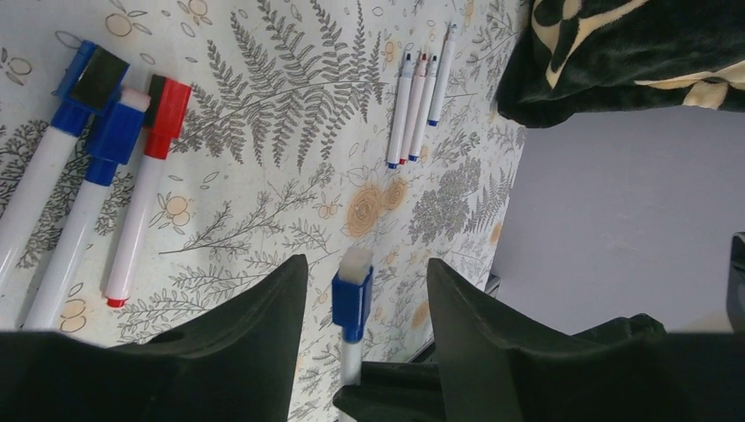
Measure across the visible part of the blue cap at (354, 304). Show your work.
Physical size ≈ 1.4 cm
Edge pixels: (332, 303), (370, 305)
Size in pixels = √((370 − 332)² + (305 − 303)²) = 38 px
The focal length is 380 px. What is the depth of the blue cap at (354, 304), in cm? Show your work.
Distance = focal length × physical size / size in pixels = 380 × 1.4 / 38 = 14.0 cm
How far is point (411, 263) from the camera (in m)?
0.409
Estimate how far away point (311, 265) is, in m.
0.281
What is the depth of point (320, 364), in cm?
33.3
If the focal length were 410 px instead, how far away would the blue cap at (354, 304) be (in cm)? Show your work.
Distance = focal length × physical size / size in pixels = 410 × 1.4 / 38 = 15.1 cm
